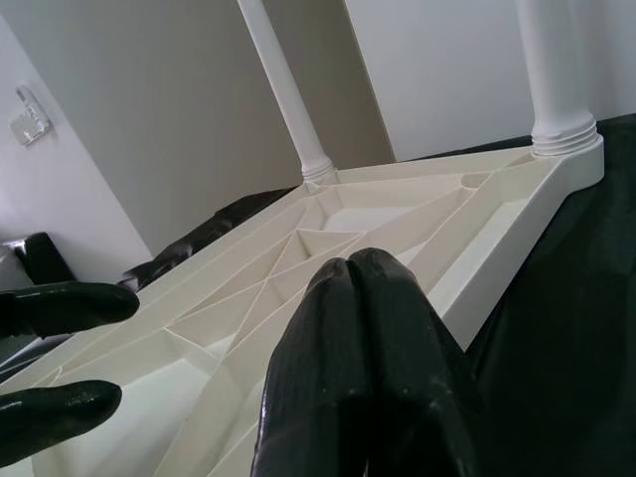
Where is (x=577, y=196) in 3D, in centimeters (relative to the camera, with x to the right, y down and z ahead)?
(22.2, -3.0, 34.3)

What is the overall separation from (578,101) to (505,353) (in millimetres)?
231

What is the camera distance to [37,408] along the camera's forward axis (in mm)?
164

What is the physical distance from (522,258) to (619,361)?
99 mm

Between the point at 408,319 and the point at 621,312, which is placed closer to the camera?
the point at 408,319

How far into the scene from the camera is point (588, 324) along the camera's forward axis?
0.710ft

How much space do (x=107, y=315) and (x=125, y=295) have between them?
13 mm

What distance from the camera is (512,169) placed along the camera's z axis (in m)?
0.351

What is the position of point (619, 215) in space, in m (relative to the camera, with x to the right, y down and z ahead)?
(0.220, -0.011, 0.293)

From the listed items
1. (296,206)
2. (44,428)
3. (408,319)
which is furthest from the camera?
(296,206)

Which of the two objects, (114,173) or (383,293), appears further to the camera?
(114,173)

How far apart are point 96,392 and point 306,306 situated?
157 mm

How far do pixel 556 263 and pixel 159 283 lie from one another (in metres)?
0.324

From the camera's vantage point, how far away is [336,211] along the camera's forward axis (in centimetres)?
52.0

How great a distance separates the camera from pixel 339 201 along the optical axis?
0.527m

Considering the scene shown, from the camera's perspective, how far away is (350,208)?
0.520 m

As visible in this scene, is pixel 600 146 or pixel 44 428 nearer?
pixel 44 428

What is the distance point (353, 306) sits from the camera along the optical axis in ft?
0.228

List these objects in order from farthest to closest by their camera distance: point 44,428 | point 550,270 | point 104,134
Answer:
point 104,134 > point 550,270 > point 44,428

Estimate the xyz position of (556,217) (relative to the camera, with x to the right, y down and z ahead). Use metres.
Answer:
(0.192, -0.011, 0.322)

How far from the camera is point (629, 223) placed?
0.280m

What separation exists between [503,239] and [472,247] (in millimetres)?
48

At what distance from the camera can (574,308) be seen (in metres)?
0.230
